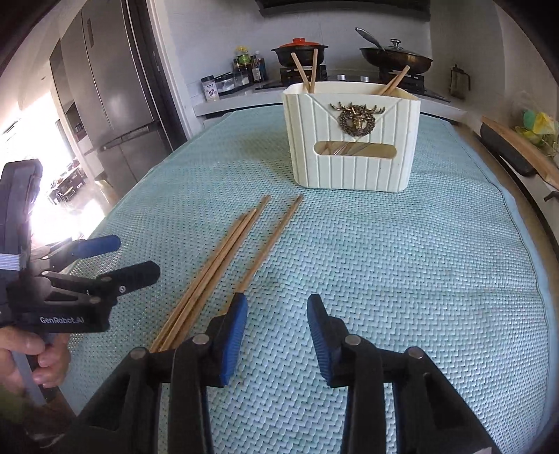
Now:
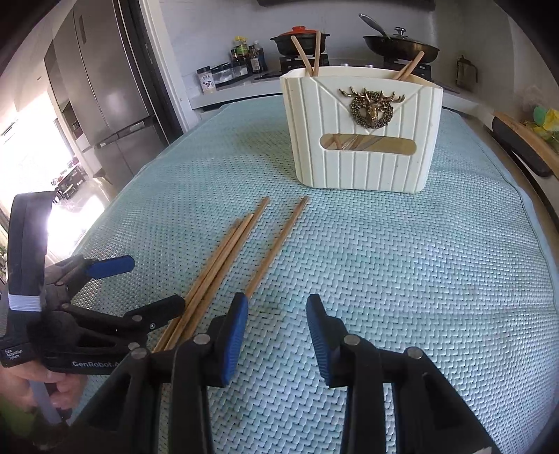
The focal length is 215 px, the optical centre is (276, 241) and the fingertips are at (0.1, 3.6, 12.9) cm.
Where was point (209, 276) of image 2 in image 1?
[218, 258]
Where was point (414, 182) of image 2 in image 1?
[396, 182]
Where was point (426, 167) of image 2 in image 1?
[407, 169]
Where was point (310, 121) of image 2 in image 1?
[305, 130]
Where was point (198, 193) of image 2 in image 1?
[206, 192]
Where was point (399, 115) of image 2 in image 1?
[381, 124]
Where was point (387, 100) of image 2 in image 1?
[370, 112]
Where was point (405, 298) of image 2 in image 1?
[386, 275]
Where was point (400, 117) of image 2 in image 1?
[382, 126]
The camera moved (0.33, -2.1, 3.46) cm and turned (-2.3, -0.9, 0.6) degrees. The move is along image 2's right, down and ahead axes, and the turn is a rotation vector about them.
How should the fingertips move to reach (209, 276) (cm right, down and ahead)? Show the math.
Match in image 1: (218, 258)
Lens distortion: small
With the camera's turn undone = (218, 258) rotated by (2.3, 0.9, -0.6) degrees = (222, 250)
Parallax in y = 250 - 276 = -26 px
Pixels from centre = 250 - 241 = 9 px
Depth = (focal length * move down - pixels from centre * move ahead) / parallax = (215 * (-2.1) - 9 * 3.46) / (-26) = (-451.5 - 31.14) / (-26) = -482.64 / (-26) = 18.6 cm
Right of the camera ~ -6.0 cm
Down from the camera ~ 3.1 cm
From the fingertips = (right, down, depth) - fingertips = (-6.0, 3.1, 18.6) - (0.1, 3.6, 12.9) = (-6.1, -0.5, 5.7) cm
Would the fingertips close on that exact spot? no
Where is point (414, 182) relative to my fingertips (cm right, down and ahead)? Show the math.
Match in image 1: (396, 182)
Lens distortion: too large to triangulate
Depth ~ 19.2 cm
Right of the camera ~ 15.0 cm
Down from the camera ~ -6.5 cm
From the fingertips = (right, down, depth) - fingertips = (15.0, -6.5, 19.2) - (0.1, 3.6, 12.9) = (14.9, -10.1, 6.3) cm
Would the fingertips close on that exact spot? no
